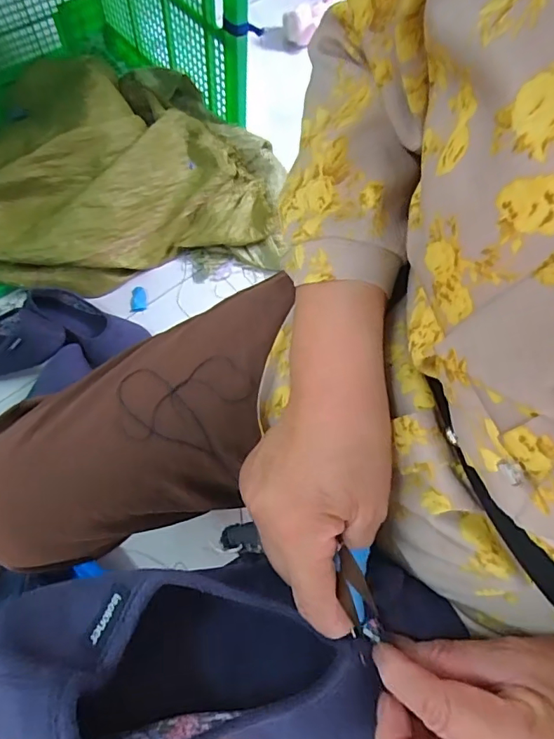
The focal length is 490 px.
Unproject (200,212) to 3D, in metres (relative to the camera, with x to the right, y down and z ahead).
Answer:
(-0.153, -0.311, 0.960)

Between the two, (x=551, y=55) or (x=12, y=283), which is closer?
(x=551, y=55)

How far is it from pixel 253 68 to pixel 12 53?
58.3 cm

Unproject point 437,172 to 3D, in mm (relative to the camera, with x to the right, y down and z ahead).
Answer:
(68, -84, 210)

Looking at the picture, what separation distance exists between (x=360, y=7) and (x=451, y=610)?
1.058 feet

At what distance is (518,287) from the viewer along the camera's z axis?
0.180m

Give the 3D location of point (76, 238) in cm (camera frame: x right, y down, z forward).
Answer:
(-36.4, -23.6, 86.0)

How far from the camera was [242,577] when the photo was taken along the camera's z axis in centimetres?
27.1

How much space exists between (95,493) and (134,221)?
711 mm

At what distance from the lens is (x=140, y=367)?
343 millimetres

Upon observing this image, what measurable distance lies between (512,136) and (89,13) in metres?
1.379

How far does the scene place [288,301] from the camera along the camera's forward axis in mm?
370

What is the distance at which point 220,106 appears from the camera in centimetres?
103.0

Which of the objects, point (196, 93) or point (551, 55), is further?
point (196, 93)

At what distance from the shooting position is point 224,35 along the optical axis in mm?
874

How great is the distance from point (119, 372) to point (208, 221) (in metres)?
0.657

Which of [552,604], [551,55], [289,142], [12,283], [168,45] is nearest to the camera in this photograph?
[551,55]

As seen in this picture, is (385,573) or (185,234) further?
(185,234)

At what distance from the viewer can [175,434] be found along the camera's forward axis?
12.84 inches

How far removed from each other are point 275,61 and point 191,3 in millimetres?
406

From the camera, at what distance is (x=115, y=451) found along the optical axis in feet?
1.025

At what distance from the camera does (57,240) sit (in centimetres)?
86.2

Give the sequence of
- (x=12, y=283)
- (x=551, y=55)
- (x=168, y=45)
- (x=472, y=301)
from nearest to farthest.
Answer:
(x=551, y=55)
(x=472, y=301)
(x=12, y=283)
(x=168, y=45)
